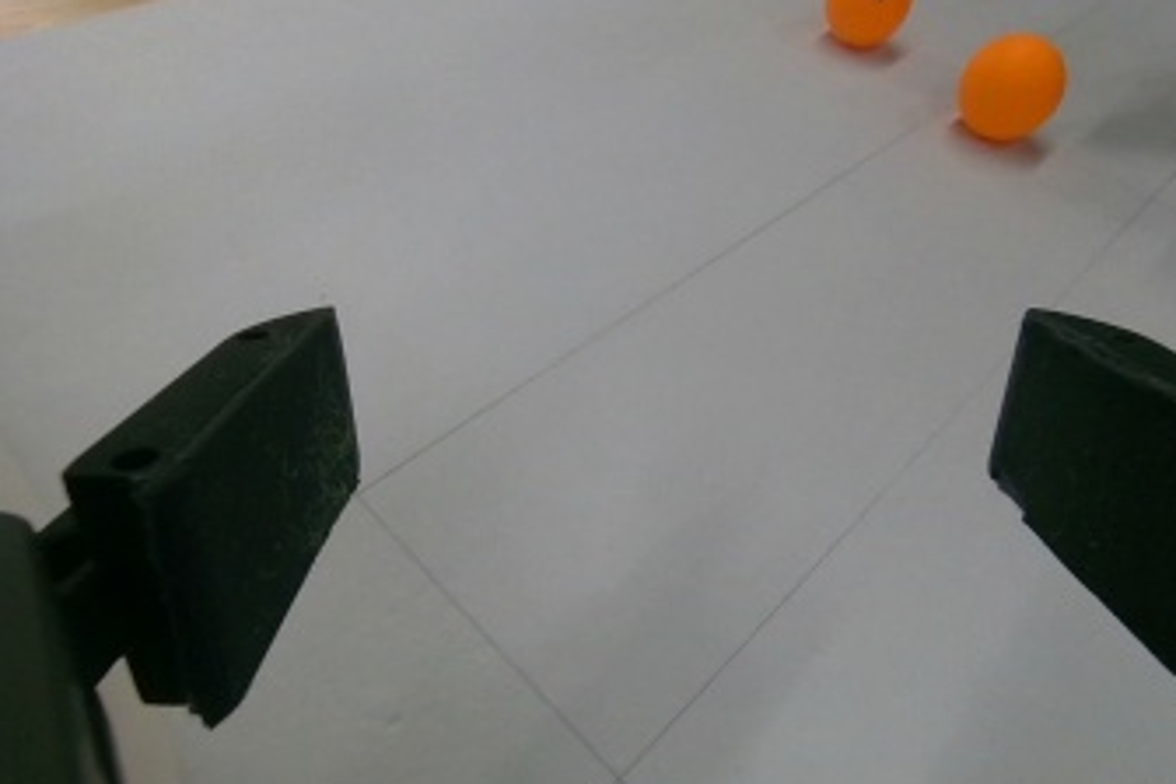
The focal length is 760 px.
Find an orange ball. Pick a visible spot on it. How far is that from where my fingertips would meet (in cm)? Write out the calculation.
Where the fingertips would meet: pixel (659, 380), depth ≈ 10.8 cm
Orange ball: pixel (1009, 96), depth ≈ 29.9 cm
Forward = object depth - fingertip depth = 29.9 - 10.8 = 19.1 cm
Right of the fingertips ≈ 14.7 cm
Down from the fingertips ≈ -12.1 cm
Straight-line distance = √(forward² + right² + down²) = √(19.1² + 14.7² + (-12.1)²) = 27.0 cm
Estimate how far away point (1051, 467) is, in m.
0.087
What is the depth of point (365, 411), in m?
0.203
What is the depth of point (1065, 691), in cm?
16.8
